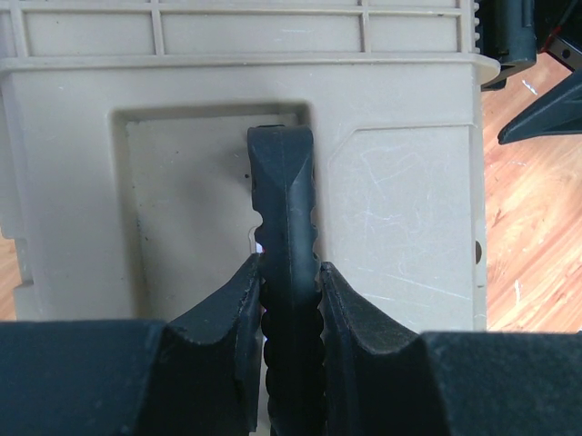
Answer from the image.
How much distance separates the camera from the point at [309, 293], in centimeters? About 11.2 centimeters from the camera.
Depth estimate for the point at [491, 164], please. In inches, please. 16.3 inches or so.
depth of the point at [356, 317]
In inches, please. Estimated at 3.4 inches.
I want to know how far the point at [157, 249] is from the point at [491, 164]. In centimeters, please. It's about 39.6 centimeters.
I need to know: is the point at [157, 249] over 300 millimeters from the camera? No
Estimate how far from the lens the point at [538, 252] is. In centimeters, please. Roughly 44.0 centimeters from the viewpoint.
